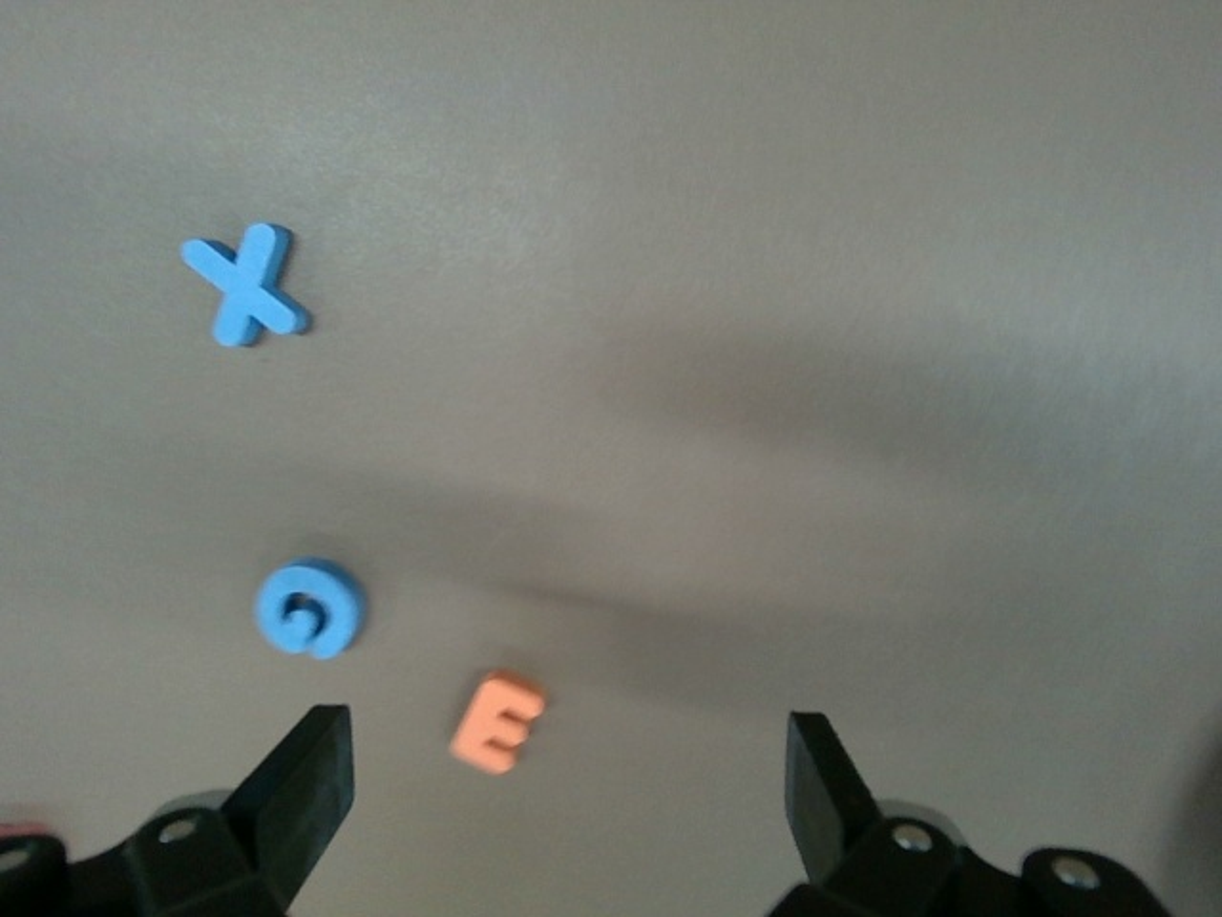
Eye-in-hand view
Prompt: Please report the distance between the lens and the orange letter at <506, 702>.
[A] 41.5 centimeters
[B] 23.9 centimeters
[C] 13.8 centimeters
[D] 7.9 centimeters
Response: B

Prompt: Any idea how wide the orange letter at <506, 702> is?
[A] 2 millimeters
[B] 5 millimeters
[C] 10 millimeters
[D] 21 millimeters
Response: D

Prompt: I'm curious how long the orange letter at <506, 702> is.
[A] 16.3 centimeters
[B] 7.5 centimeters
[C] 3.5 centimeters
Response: C

